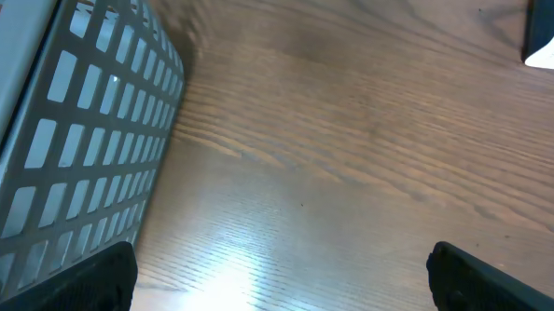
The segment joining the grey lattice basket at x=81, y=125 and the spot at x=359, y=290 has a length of 353 mm.
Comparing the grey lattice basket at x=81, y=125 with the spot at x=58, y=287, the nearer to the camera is the spot at x=58, y=287.
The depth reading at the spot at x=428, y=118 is 385 mm.
